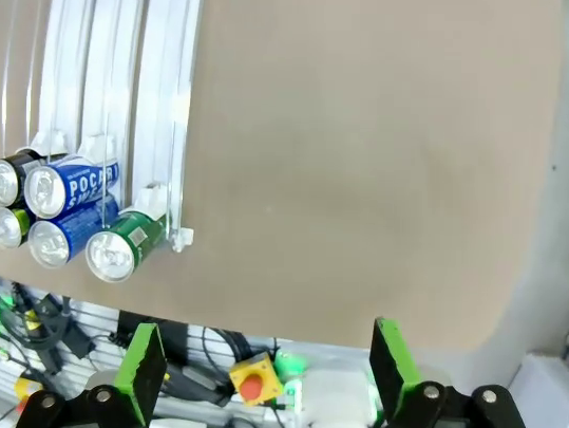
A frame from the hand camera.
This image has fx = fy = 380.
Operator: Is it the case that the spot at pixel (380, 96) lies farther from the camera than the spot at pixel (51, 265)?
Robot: yes
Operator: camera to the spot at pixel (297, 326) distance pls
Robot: 51.4 centimetres
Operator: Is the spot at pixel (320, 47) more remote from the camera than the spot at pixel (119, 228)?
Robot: yes
